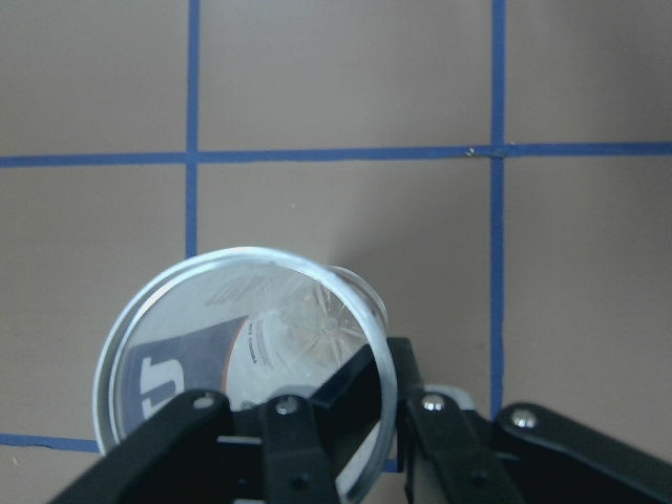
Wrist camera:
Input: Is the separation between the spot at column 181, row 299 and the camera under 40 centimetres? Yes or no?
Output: Yes
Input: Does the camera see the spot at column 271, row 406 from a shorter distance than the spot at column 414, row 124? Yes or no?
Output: Yes
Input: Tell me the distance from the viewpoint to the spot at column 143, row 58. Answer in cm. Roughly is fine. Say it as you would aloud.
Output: Forty-two centimetres
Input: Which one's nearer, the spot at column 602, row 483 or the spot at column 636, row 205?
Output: The spot at column 602, row 483
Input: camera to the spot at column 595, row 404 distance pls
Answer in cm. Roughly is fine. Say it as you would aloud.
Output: Thirty-six centimetres
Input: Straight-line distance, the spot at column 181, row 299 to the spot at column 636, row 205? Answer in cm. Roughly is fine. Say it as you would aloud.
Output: Thirty-five centimetres
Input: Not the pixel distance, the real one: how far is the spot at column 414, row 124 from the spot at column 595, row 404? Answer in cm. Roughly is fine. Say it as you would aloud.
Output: Twenty-six centimetres
